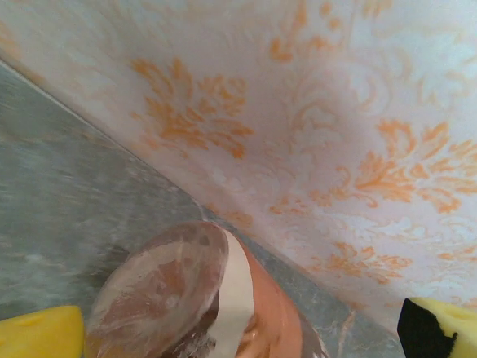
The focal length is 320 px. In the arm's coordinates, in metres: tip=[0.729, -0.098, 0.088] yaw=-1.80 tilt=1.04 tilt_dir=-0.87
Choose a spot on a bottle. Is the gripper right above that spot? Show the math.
Bottle: pixel (190, 317)
Spot straight below the gripper: (240, 315)
Offset right in the image ≈ -0.012 m
Offset up in the image ≈ 0.000 m
Image right, in the arm's axes = (cos(yaw), sin(yaw)) = (cos(-1.80), sin(-1.80)) = (-0.227, -0.974)
Image up, in the arm's axes = (-sin(yaw), cos(yaw)) = (0.974, -0.227)
Move = offset right × image right + offset up × image up = -0.012 × (-0.227, -0.974) + 0.000 × (0.974, -0.227) = (0.003, 0.012) m
New position = tip + move = (0.729, -0.098) + (0.003, 0.012) = (0.732, -0.086) m
Distance to move = √(0.003² + 0.012²) = 0.012 m
Lined up (within 0.02 m)? 0.012 < 0.02, so yes
